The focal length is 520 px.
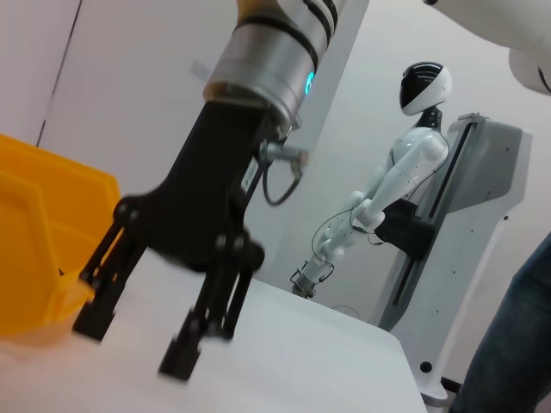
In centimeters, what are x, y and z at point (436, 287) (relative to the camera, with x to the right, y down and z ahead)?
(62.1, 29.5, 195.9)

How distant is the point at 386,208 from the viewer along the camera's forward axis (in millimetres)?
1916

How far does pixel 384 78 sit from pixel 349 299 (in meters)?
1.049

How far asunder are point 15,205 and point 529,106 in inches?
97.88

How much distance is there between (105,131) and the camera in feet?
2.623

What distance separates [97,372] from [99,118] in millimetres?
501

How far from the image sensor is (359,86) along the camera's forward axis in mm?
2390

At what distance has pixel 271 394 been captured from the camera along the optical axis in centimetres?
44.9

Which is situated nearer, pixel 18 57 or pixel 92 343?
pixel 92 343

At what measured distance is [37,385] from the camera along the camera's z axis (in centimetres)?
34.9

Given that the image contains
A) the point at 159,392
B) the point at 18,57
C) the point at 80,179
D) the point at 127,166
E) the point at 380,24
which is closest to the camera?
the point at 159,392

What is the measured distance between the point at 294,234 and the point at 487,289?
3.182ft

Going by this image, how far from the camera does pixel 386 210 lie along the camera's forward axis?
6.290 feet

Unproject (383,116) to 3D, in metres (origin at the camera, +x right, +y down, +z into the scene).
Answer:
(0.520, -0.422, 2.405)

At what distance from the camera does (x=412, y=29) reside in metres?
2.347

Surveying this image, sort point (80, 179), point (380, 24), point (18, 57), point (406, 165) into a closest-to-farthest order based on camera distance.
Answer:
point (80, 179) < point (18, 57) < point (406, 165) < point (380, 24)

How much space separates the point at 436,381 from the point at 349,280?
648mm

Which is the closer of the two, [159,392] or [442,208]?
[159,392]

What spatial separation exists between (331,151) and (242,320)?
1921mm

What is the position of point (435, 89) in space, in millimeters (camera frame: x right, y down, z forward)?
(620, -446, 1980)

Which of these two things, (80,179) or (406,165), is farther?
(406,165)

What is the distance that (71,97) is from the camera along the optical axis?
79.5 cm

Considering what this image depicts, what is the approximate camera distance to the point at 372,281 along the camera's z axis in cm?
251.4
